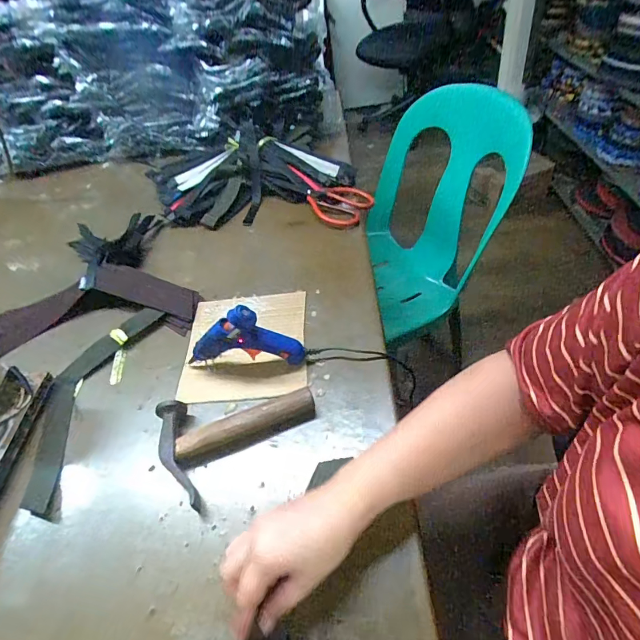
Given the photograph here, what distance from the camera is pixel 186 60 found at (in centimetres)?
73.8

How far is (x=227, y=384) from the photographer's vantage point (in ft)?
1.652

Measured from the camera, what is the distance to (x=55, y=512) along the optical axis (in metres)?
0.410

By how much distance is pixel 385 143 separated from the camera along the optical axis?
2152 millimetres

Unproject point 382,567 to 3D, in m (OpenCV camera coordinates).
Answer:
(0.053, 0.211, 0.352)

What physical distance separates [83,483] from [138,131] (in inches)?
28.65

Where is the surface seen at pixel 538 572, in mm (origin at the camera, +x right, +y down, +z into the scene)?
(196, 227, 370)

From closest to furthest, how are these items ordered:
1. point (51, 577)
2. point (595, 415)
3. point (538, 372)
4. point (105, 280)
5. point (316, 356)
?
point (595, 415)
point (538, 372)
point (51, 577)
point (316, 356)
point (105, 280)

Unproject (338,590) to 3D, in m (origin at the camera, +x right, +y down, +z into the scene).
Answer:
(0.016, 0.226, 0.345)

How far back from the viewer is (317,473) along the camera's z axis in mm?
421

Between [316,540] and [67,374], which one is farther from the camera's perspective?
[67,374]

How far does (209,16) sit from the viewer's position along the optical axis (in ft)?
2.147

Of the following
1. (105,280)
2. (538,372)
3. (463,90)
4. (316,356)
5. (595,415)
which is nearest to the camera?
(595,415)

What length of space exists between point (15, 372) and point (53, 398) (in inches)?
2.04

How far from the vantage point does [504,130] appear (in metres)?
1.027

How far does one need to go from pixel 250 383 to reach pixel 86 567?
0.233m

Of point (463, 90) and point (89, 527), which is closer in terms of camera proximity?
point (89, 527)

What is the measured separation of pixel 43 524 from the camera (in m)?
0.401

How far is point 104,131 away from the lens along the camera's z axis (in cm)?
86.5

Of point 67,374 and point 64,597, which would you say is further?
point 67,374

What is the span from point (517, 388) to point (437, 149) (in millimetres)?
971

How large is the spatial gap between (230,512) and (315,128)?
78.1cm

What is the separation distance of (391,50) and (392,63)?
7.31 inches
